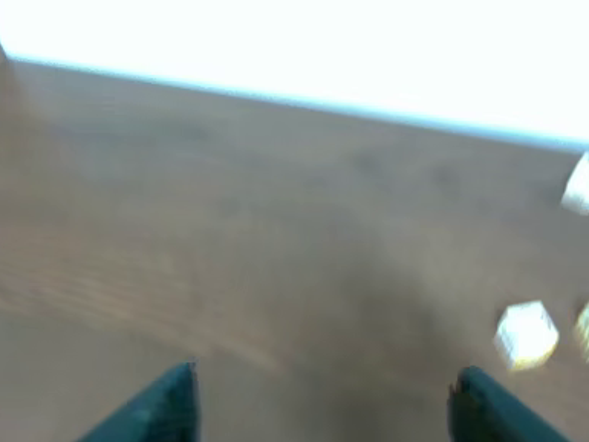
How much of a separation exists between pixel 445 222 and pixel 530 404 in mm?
195

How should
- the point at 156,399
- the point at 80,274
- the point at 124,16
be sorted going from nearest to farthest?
the point at 156,399 → the point at 80,274 → the point at 124,16

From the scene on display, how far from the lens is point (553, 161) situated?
56.9 centimetres

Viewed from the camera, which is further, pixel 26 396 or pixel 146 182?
pixel 146 182

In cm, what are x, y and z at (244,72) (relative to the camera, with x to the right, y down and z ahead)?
(-6.1, -18.3, 61.5)

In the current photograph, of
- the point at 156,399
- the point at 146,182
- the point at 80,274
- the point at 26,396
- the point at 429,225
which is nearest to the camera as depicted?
the point at 156,399

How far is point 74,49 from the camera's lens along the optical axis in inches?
26.25

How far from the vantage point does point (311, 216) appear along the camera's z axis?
0.51 m

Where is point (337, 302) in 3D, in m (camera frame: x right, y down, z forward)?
(0.039, 0.072, 0.440)

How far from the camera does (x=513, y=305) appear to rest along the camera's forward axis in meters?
0.43

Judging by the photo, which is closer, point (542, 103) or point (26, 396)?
point (26, 396)

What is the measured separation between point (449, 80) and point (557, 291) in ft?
0.82

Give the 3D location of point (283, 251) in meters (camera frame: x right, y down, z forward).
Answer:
(-0.009, 0.029, 0.481)

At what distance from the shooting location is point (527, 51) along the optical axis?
0.49 metres

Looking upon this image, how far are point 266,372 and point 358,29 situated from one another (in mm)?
364

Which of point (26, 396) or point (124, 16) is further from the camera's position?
point (124, 16)

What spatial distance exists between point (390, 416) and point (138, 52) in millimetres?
526

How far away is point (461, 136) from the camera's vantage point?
1.982 ft

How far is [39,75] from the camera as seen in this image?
712 millimetres

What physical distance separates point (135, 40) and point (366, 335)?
463 millimetres

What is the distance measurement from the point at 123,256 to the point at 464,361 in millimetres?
322

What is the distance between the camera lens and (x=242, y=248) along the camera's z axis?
0.49 meters

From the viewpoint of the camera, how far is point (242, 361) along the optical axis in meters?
0.40
